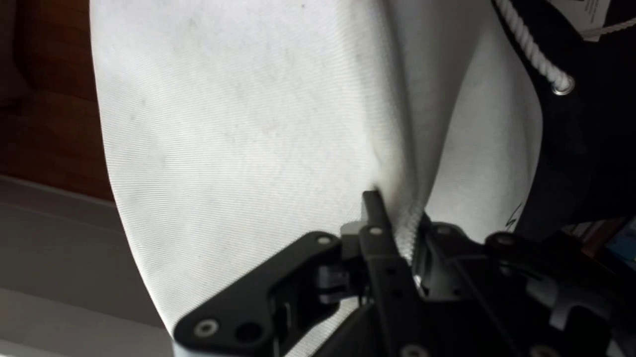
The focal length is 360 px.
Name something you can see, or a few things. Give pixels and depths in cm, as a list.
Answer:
- bag (239, 124): 20.3 cm

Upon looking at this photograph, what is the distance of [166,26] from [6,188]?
1.39 m

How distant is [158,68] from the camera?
0.21m

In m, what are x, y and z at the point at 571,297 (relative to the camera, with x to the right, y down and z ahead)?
(0.069, 0.033, 0.101)

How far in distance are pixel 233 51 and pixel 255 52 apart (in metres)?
0.01

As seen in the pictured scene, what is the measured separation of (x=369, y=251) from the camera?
11.2cm

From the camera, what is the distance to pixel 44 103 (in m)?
1.21

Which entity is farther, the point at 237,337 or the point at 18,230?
the point at 18,230

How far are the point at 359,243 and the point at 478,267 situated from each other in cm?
4.0

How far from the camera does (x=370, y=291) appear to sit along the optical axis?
0.09 m

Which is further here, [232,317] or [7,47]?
[7,47]

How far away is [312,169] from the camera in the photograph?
18.8 cm

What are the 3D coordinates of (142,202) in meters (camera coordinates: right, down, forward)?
(-0.107, 0.013, 0.220)

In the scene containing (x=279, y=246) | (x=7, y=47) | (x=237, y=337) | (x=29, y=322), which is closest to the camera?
(x=237, y=337)

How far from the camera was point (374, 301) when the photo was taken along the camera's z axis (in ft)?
0.29

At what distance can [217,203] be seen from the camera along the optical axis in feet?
0.69

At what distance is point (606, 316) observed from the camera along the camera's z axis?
0.09 meters

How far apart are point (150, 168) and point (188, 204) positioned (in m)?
0.03
